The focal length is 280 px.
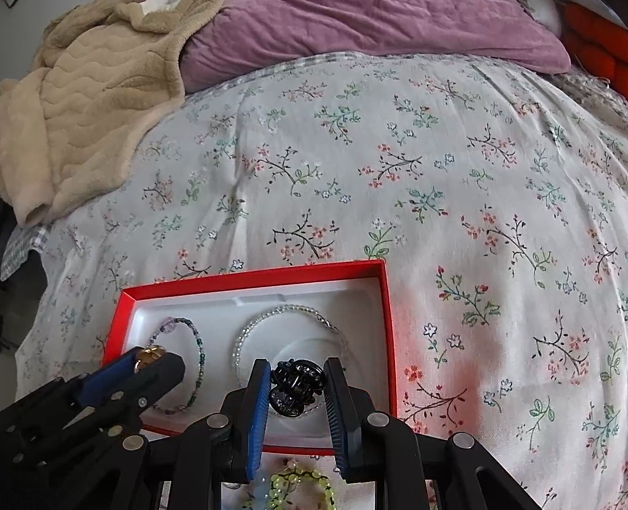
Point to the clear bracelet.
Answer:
[288, 314]

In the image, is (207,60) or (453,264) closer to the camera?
(453,264)

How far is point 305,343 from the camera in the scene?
5.75 inches

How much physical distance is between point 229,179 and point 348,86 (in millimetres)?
175

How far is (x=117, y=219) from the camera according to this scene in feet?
1.082

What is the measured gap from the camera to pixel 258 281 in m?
0.158

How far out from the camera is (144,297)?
0.572ft

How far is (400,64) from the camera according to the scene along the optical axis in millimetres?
309

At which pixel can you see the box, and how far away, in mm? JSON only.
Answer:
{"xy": [251, 279], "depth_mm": 157}

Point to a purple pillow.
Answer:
(366,19)

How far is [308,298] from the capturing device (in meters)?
0.156

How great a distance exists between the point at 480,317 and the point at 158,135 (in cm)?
45.1

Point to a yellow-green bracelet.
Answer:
[302,500]

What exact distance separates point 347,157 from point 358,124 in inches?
1.72

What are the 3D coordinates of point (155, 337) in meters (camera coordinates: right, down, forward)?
(-0.107, 0.053, 0.164)

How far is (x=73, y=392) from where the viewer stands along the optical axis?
10.2 centimetres

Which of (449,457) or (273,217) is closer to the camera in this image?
(449,457)

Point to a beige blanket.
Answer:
(86,110)

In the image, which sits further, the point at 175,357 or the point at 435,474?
the point at 175,357

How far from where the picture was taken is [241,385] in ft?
0.450

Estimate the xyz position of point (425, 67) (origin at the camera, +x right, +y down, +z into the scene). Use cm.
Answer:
(14.7, -25.2, 29.3)

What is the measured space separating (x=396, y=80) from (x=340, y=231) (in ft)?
0.711
